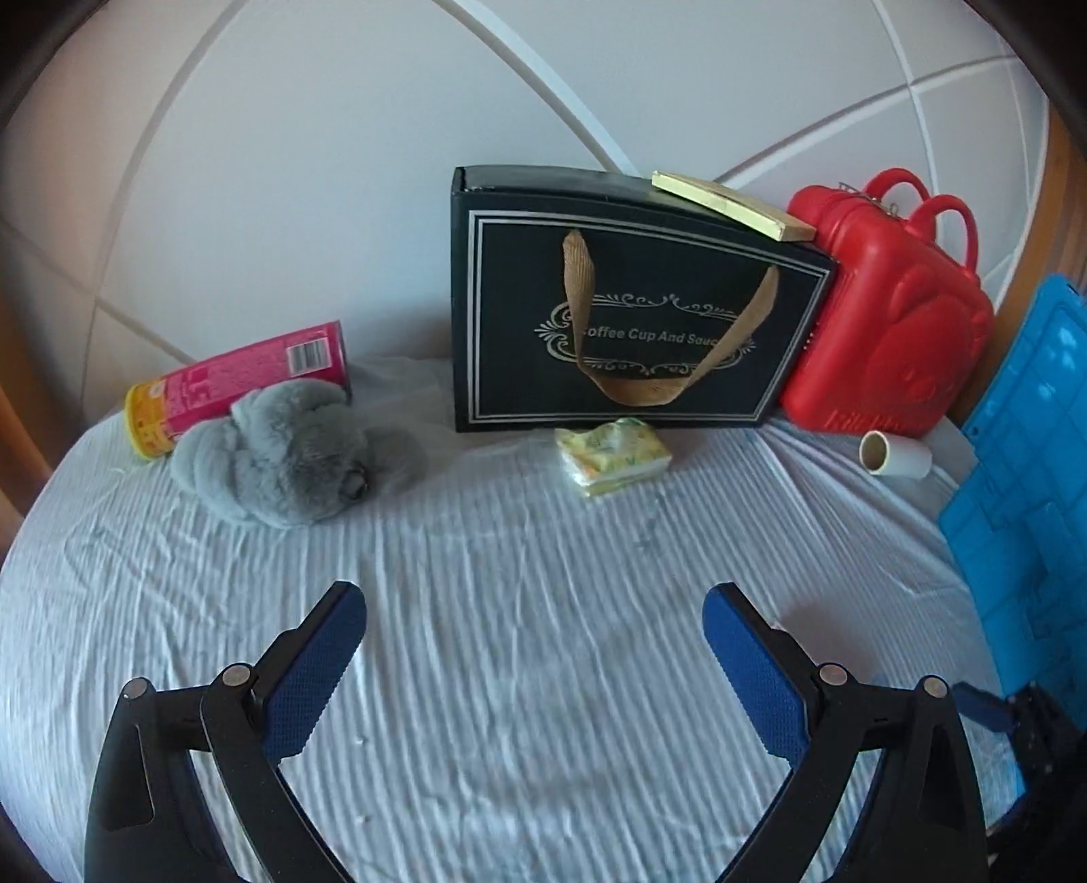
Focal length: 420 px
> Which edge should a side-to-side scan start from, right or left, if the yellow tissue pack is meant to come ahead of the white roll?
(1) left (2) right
(1)
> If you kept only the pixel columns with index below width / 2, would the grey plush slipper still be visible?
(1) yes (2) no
(1)
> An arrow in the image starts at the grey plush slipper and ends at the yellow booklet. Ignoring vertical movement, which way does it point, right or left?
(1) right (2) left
(1)
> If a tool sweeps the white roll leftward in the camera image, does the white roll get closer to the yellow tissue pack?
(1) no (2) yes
(2)
